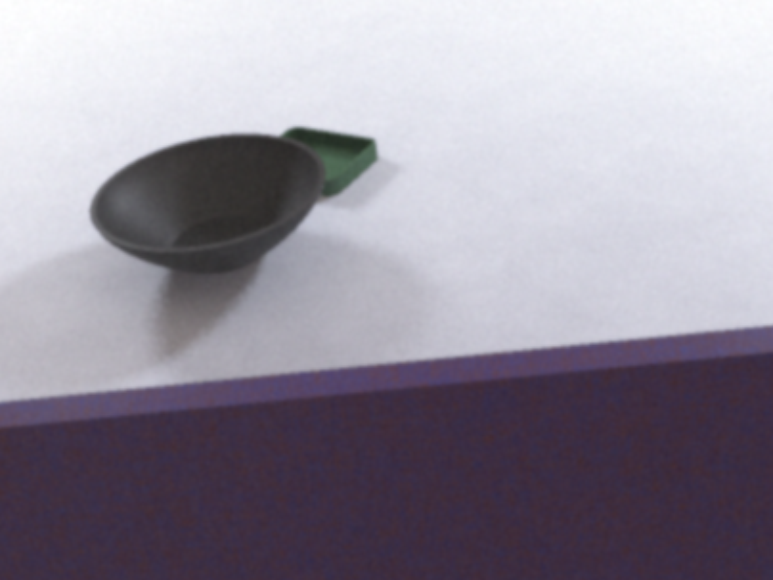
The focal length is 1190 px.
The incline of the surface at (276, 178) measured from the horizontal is 44 degrees.
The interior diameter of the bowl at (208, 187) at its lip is 17.9 cm.
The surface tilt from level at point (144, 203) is 45 degrees.
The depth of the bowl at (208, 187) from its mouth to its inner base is 5.0 cm.
